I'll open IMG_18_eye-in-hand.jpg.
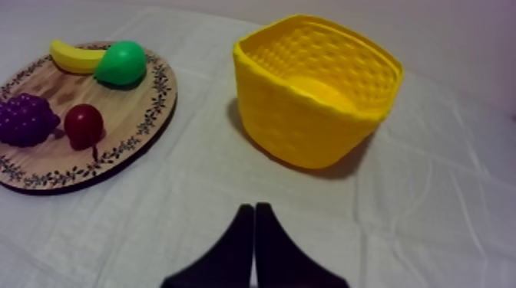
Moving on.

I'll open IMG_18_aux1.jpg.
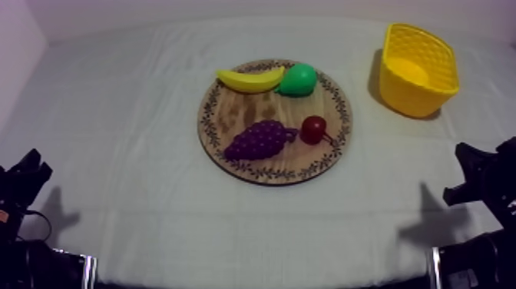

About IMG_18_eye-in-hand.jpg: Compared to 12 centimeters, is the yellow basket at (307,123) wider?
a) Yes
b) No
a

